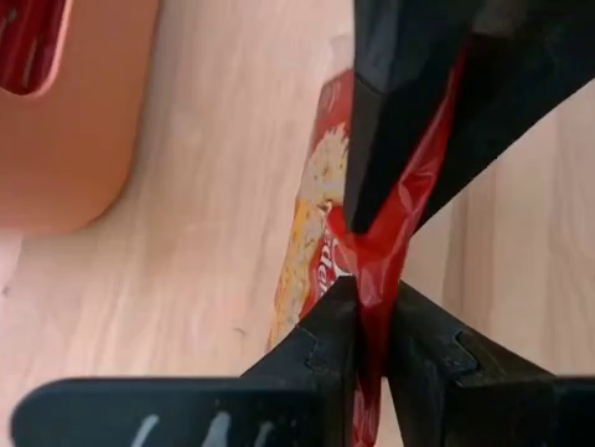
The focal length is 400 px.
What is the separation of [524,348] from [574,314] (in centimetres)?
2.8

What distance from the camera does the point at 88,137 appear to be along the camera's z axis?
189 mm

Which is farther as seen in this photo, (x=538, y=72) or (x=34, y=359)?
(x=34, y=359)

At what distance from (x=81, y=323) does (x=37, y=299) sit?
0.031 meters

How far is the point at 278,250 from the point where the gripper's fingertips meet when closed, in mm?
106

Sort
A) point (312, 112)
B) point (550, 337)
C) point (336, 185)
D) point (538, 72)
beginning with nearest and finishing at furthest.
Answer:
point (538, 72) → point (336, 185) → point (550, 337) → point (312, 112)

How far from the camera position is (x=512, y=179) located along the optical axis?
192mm

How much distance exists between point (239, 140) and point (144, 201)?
0.063m

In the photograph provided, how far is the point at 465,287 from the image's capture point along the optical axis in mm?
186

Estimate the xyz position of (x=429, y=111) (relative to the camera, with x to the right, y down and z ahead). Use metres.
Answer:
(0.027, -0.023, 0.079)

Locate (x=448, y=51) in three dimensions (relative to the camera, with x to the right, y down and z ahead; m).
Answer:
(0.028, -0.032, 0.072)

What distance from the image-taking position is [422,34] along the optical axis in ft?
0.231

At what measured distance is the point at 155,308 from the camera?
21.6 centimetres

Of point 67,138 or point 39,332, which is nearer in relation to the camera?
point 67,138

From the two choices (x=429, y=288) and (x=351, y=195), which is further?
(x=429, y=288)

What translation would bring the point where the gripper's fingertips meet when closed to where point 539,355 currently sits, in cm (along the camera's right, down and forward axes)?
(9.1, 4.0, 6.5)

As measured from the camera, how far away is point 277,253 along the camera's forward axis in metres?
0.209

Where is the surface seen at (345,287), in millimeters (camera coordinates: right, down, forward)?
(11, 15, 95)

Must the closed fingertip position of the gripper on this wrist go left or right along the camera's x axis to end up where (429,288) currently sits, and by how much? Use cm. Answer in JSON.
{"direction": "right", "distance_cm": 4.5}

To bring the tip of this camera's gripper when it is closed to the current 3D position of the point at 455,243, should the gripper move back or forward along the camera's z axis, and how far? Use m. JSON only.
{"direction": "forward", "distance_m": 0.083}

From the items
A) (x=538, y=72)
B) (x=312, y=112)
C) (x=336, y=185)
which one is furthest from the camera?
(x=312, y=112)

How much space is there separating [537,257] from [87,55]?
222 millimetres

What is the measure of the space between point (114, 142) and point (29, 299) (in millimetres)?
103

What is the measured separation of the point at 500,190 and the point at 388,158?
0.440 ft

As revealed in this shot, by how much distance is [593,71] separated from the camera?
74 mm

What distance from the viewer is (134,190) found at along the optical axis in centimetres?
23.4

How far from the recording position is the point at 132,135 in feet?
0.736
